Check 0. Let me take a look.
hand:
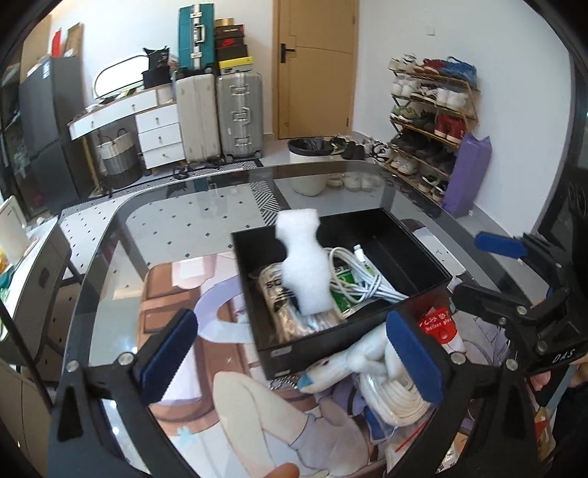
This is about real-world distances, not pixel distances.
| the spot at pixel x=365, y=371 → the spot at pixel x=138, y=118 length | 194 centimeters |
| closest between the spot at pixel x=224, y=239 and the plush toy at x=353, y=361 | the plush toy at x=353, y=361 |
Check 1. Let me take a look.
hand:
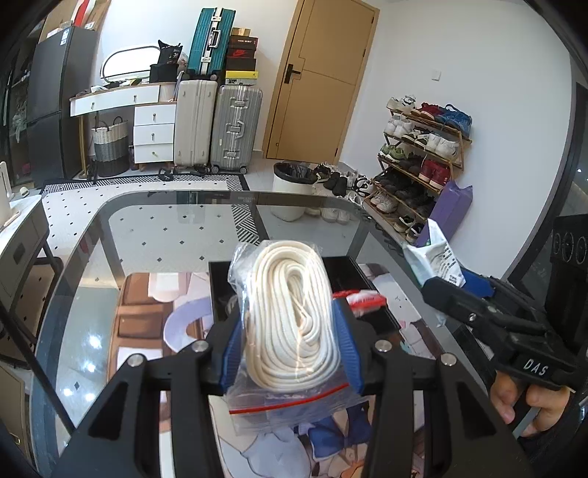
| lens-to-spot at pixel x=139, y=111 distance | 119 centimeters |
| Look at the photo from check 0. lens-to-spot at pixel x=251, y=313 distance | 15 centimeters |
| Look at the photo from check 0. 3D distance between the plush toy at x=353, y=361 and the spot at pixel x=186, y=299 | 19 centimeters |
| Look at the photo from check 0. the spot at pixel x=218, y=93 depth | 134 centimeters |
